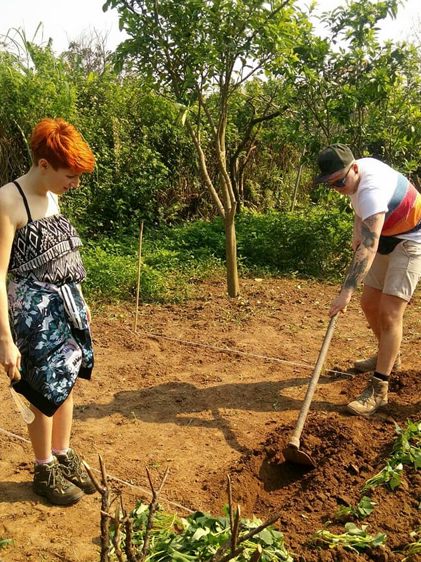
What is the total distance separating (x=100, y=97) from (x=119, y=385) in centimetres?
556

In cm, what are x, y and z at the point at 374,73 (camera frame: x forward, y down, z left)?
(653, -242, -191)

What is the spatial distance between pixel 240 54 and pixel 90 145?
350 centimetres

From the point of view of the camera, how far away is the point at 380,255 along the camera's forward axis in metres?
3.89

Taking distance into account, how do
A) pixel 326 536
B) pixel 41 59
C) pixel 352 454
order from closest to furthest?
pixel 326 536 → pixel 352 454 → pixel 41 59

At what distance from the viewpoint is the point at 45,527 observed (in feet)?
8.60

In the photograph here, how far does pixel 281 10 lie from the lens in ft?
17.2

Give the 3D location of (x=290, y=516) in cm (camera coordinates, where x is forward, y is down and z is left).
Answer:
(270, 114, -39)

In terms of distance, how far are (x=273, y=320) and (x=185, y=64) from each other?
267 cm

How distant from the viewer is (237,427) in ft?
12.0

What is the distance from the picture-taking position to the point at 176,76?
552 cm

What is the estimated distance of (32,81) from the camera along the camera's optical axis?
260 inches

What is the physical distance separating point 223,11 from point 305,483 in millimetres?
4140

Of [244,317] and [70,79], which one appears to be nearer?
[244,317]

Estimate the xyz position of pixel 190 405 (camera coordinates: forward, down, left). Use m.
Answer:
(3.97, 0.89, 0.14)

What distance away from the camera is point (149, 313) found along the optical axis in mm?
5990

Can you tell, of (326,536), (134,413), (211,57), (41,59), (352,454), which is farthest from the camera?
(41,59)

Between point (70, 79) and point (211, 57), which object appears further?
point (70, 79)

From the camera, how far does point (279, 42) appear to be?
5251mm

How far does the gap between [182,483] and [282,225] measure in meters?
5.25

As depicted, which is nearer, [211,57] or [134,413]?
[134,413]

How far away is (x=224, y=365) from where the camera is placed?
15.4 ft

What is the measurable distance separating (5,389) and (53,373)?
1859 mm
